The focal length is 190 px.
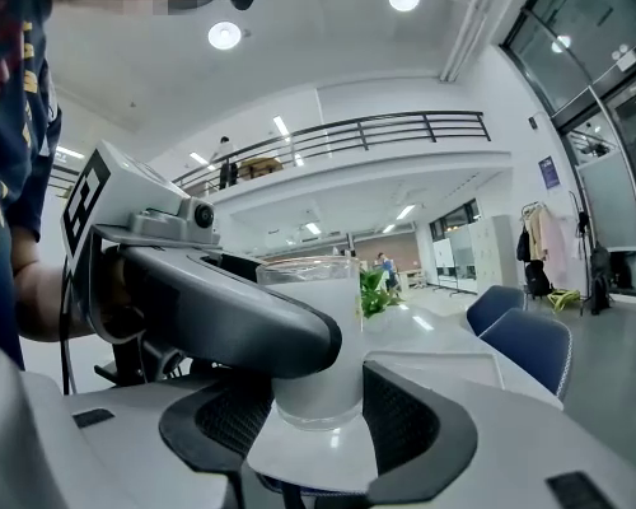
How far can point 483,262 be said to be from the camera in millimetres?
3446

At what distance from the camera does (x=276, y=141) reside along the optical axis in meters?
3.472

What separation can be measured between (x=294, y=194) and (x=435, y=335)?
293.1 cm

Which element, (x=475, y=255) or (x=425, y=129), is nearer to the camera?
(x=425, y=129)

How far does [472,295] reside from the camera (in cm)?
430.8

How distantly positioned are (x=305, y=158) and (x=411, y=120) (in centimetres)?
217.1

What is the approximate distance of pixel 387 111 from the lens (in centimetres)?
330.3

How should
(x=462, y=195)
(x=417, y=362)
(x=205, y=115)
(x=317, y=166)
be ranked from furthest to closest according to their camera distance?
(x=462, y=195)
(x=205, y=115)
(x=317, y=166)
(x=417, y=362)

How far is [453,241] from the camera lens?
517.6 centimetres

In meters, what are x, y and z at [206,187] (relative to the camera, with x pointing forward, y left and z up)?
(3.796, 2.434, 1.501)

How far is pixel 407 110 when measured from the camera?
323.6 centimetres

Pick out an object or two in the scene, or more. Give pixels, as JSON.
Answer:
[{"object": "flat white dish", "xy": [317, 457]}, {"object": "cup", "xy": [336, 395]}]

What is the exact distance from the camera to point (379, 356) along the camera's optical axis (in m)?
0.559

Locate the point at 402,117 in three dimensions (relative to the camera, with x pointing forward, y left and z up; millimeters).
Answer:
(3116, -1605, 2629)

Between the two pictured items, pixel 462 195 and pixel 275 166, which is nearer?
pixel 275 166

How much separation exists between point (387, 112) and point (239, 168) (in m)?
3.209

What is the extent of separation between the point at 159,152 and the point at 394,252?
7.933 m

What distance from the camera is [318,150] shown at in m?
3.385
